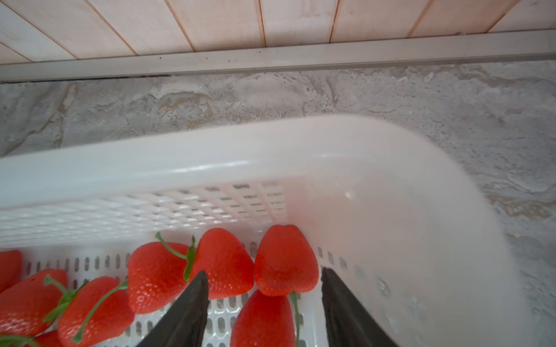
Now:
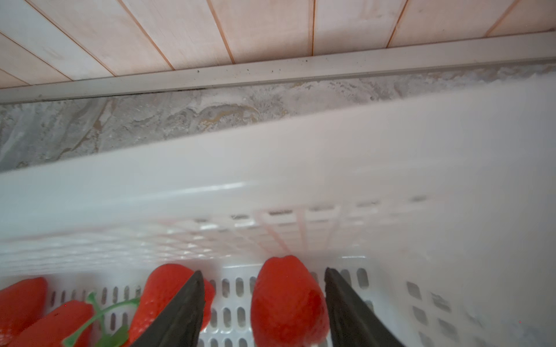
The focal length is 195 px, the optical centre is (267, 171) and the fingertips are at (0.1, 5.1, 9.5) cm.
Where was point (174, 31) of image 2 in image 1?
[132, 19]
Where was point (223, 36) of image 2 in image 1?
[180, 25]
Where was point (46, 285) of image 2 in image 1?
[22, 256]
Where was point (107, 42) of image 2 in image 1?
[65, 26]
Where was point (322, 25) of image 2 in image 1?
[269, 20]
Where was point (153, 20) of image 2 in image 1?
[111, 7]
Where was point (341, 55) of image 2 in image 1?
[290, 47]
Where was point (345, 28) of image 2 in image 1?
[290, 24]
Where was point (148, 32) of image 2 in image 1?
[107, 18]
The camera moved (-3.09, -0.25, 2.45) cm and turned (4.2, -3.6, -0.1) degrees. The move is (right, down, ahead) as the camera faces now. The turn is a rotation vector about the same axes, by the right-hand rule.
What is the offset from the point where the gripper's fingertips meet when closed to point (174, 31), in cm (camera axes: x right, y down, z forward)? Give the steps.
In image 1: (132, 19)
Lens distortion: small
Without the rotation = (132, 19) rotated by (-4.2, 3.6, 0.1) degrees = (156, 46)
Shift in x = 156 − 174 = -18 px
Pixels from centre = 156 − 267 = -111 px
Depth = (focal length × move right − pixels from centre × move ahead) ÷ shift = (195 × (-3.09) − (-111) × 2.45) ÷ (-18) = (-602.55 − (-271.95)) ÷ (-18) = -330.6 ÷ (-18) = 18.4 cm
Right of the camera ≈ -8.8 cm
Down from the camera ≈ -12.3 cm
From the fingertips = (right, down, depth) − fingertips = (-8.8, -12.3, 18.4) − (0.1, 5.1, 9.5) = (-8.9, -17.4, 8.9) cm
Between the fingers? no
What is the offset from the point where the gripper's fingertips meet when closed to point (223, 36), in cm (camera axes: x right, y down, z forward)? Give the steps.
In image 1: (180, 25)
Lens distortion: small
Without the rotation = (180, 25) rotated by (-4.2, 3.6, 0.1) degrees = (198, 49)
Shift in x = 198 − 223 = -25 px
Pixels from centre = 198 − 267 = -69 px
Depth = (focal length × move right − pixels from centre × move ahead) ÷ shift = (195 × (-3.09) − (-69) × 2.45) ÷ (-25) = (-602.55 − (-169.05)) ÷ (-25) = -433.5 ÷ (-25) = 17.3 cm
Right of the camera ≈ -3.9 cm
Down from the camera ≈ -11.2 cm
From the fingertips = (right, down, depth) − fingertips = (-3.9, -11.2, 17.3) − (0.1, 5.1, 9.5) = (-4.0, -16.3, 7.8) cm
Between the fingers? no
